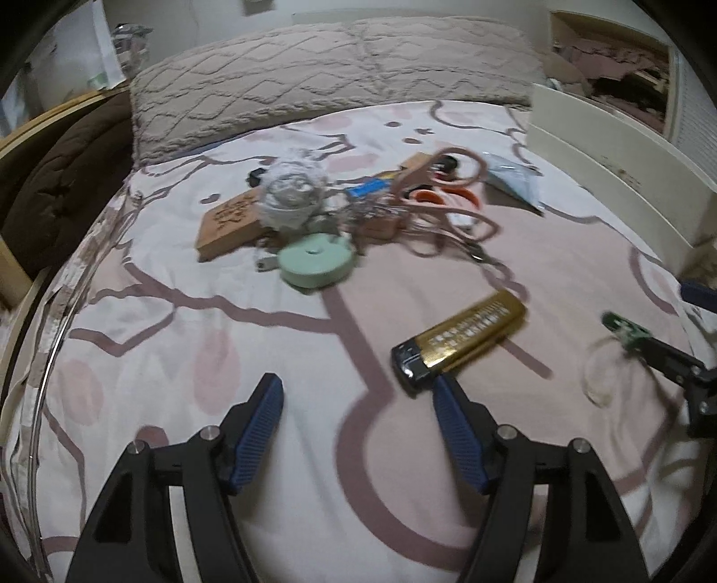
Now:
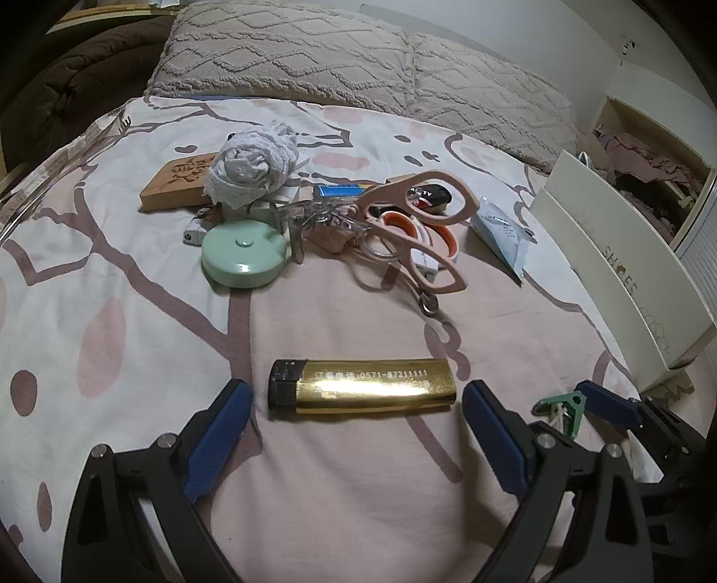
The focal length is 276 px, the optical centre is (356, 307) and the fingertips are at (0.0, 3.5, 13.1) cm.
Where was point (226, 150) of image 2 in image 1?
[270, 184]
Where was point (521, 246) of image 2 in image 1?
[531, 182]
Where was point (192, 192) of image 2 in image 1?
[245, 229]
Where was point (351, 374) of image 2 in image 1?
[453, 329]
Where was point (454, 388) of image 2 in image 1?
[522, 307]
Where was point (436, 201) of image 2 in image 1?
[448, 169]
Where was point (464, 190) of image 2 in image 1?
[471, 154]
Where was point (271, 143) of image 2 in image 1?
[303, 167]
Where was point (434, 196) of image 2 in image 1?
[447, 166]
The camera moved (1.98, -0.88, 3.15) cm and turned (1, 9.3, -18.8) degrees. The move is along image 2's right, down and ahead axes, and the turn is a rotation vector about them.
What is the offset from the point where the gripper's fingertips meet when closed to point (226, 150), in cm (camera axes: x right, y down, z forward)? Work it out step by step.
Same point in image 1: (270, 184)
Lens distortion: too large to triangulate
Estimated depth ≈ 12.9 cm
Right of the camera ≈ -7.6 cm
Down from the camera ≈ -9.1 cm
Offset = (right, down, depth) - fingertips = (-7.6, -9.1, 12.9) - (0.0, 3.5, 13.1) = (-7.6, -12.6, -0.2) cm
If I closed now, would that point be between the fingertips? no
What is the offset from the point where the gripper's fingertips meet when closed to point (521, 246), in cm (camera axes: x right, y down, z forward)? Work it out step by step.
Same point in image 1: (531, 182)
Lens distortion: too large to triangulate
Estimated depth ≈ 22.9 cm
Right of the camera ≈ 16.0 cm
Down from the camera ≈ -5.9 cm
Offset = (right, down, depth) - fingertips = (16.0, -5.9, 22.9) - (0.0, 3.5, 13.1) = (16.0, -9.4, 9.8) cm
If I closed now, would that point be between the fingertips? no
